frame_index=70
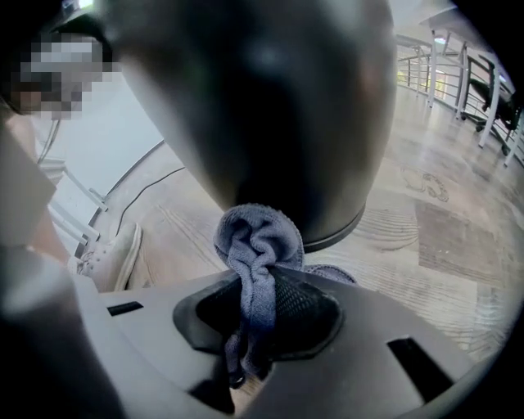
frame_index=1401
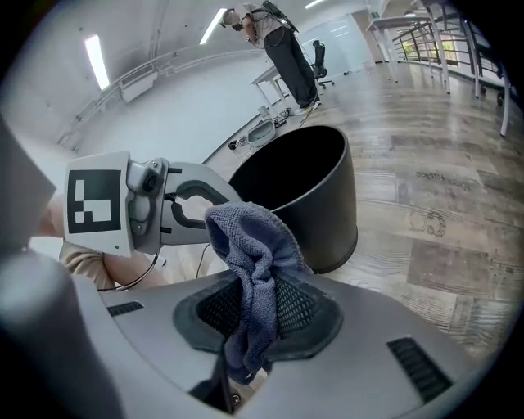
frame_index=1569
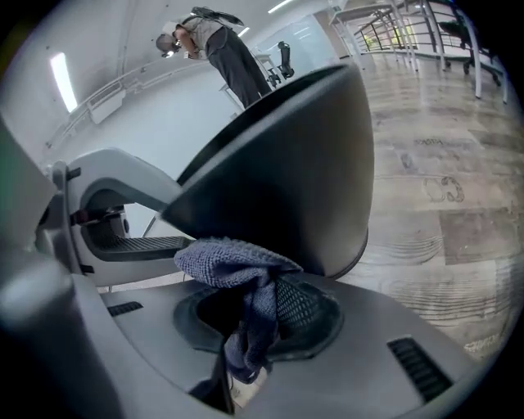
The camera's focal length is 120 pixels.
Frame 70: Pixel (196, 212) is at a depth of 23.3 cm.
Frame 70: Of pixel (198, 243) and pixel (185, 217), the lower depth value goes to pixel (198, 243).
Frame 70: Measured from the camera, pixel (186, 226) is 21.7 cm away.
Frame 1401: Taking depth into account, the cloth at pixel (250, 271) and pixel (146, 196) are 12.5 cm apart.
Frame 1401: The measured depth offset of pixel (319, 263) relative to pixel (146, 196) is 11.9 cm.
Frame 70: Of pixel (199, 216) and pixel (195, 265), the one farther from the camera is pixel (199, 216).
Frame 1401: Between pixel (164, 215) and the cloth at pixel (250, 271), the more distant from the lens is pixel (164, 215).
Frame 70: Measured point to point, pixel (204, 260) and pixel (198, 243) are 3.6 cm apart.
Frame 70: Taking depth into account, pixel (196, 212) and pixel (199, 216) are 1.8 cm apart.
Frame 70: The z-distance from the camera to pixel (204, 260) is 15.9 cm.
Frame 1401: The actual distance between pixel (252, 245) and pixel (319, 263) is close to 19.6 cm.
